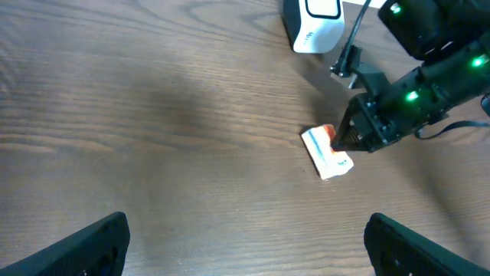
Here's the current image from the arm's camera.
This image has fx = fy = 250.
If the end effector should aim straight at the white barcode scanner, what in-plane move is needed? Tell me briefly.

About 0.11 metres to the right and 0.07 metres up.

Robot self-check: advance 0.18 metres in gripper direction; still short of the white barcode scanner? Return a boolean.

true

